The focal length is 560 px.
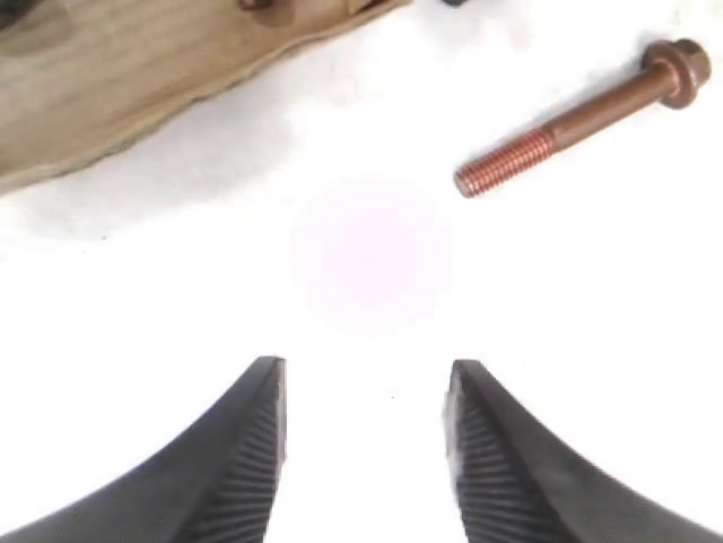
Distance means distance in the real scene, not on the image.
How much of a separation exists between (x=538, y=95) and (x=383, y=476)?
129mm

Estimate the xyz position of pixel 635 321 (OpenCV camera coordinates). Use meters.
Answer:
(0.092, 0.025, 0.190)

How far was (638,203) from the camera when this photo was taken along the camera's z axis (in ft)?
0.587

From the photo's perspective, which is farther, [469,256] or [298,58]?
[469,256]

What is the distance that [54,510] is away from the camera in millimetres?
163

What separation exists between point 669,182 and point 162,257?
156 millimetres

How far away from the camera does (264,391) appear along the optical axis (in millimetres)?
97

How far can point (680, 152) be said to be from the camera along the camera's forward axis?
17.8cm

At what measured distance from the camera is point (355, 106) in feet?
0.501

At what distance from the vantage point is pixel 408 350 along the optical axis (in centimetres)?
17.5

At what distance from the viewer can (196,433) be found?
3.29 inches

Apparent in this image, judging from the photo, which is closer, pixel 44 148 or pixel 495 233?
pixel 44 148

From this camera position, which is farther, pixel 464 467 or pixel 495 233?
pixel 495 233

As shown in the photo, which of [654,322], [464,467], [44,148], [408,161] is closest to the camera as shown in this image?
[464,467]

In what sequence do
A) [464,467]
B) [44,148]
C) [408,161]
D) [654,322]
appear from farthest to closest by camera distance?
1. [654,322]
2. [408,161]
3. [44,148]
4. [464,467]

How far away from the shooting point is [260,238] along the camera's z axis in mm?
156

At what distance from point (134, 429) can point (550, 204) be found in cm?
14.0

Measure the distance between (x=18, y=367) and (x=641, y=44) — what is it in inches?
7.77

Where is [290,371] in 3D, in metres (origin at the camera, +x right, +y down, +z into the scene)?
(-0.022, 0.037, 0.168)

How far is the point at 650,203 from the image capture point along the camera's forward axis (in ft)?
0.590

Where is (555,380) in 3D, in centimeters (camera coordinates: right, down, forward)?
(6.5, 4.5, 18.9)

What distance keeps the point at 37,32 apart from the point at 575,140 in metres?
0.143

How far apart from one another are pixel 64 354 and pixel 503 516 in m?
0.124
